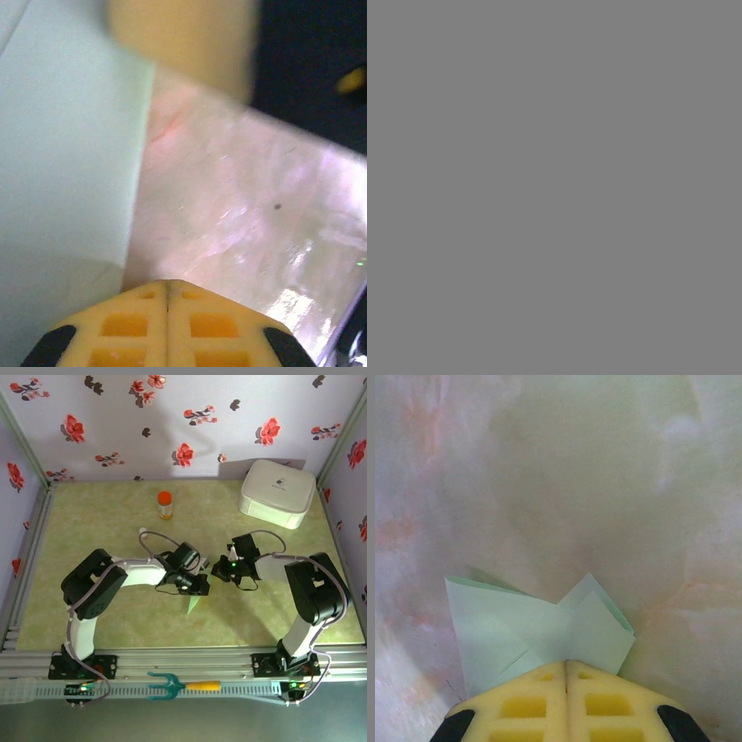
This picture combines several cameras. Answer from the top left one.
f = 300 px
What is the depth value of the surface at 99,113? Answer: 7.0cm
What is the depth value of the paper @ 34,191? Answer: 6.3cm
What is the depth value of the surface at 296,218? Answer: 15.6cm
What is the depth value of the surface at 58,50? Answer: 6.0cm
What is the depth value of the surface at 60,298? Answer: 7.2cm
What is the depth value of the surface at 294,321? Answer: 18.5cm
